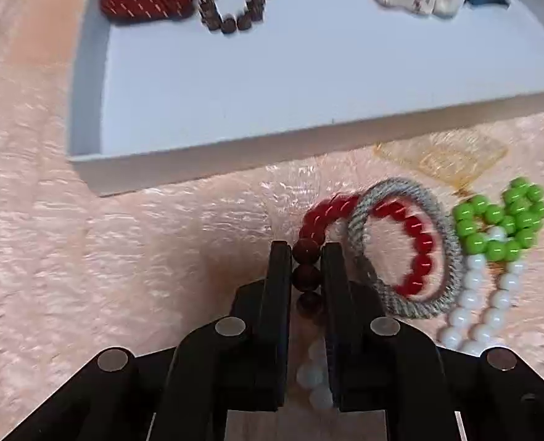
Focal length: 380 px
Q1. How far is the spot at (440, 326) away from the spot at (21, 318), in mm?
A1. 179

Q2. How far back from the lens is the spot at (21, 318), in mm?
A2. 140

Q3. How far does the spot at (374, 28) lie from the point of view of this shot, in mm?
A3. 205

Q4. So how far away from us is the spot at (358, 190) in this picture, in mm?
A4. 165

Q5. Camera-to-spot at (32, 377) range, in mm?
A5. 130

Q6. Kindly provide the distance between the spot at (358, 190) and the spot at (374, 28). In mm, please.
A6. 114

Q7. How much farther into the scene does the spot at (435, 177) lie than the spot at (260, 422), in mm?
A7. 39

